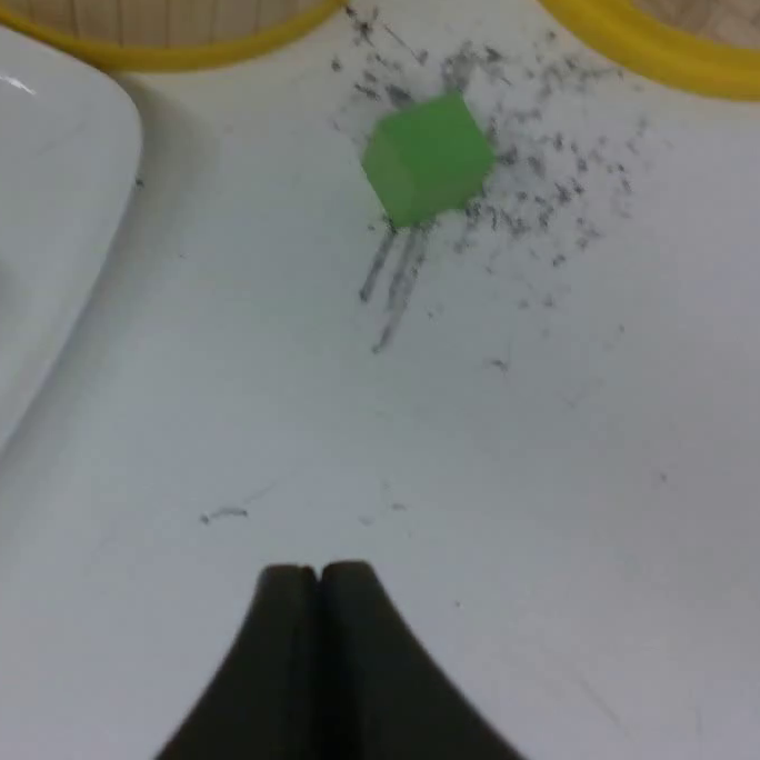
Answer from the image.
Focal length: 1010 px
Compared with the basket at column 135, row 13, is the cube at column 431, row 150 further right or left in the photo? -> Right
If the fingers spread to 0.03 meters, is the cube at column 431, row 150 too wide for them? -> Yes
Compared to the cube at column 431, row 150, is the basket at column 135, row 13 down or up on screen? -> Up
